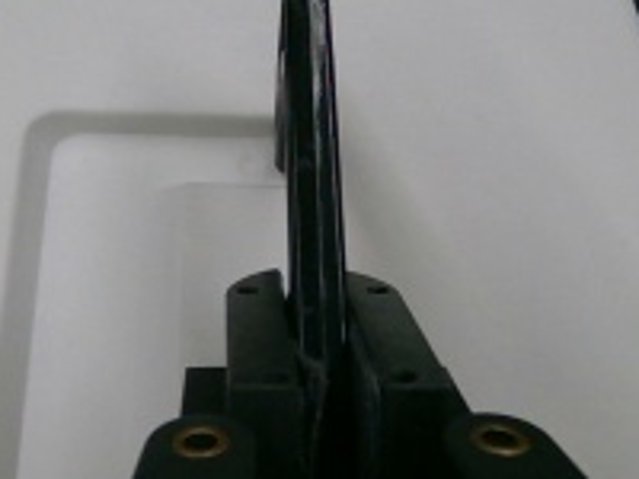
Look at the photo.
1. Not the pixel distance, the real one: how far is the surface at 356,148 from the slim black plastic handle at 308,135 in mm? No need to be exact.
70
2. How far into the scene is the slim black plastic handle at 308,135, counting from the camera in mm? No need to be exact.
102
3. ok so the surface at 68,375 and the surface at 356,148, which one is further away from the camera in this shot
surface at 356,148
